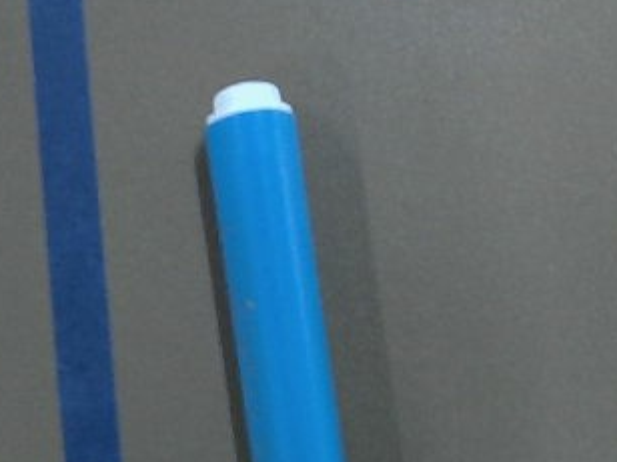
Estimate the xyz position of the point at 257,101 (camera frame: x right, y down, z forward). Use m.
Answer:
(-0.009, -0.022, 0.157)

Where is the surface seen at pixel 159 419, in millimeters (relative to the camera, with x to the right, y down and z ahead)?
(-26, 33, 162)

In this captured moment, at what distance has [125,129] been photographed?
167 millimetres

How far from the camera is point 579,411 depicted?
168mm

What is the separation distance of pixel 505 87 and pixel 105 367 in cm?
8.9

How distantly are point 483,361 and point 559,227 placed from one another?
1.10 inches

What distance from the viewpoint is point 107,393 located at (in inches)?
6.34

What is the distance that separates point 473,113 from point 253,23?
0.043 metres

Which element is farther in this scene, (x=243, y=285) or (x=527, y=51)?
(x=527, y=51)

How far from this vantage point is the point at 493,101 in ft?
0.567

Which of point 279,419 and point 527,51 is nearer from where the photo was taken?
point 279,419

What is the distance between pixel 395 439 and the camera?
0.540 feet

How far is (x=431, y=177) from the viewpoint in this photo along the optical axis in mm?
170

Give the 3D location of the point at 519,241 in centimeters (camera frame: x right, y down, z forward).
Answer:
(3.8, 0.2, 17.0)

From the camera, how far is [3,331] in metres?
0.161

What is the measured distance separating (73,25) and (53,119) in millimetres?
18

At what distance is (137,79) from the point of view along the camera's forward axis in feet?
0.551

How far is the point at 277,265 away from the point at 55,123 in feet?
0.163

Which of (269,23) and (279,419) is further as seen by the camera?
(269,23)

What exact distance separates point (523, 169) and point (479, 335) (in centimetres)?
3.1

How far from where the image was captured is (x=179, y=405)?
6.39 inches
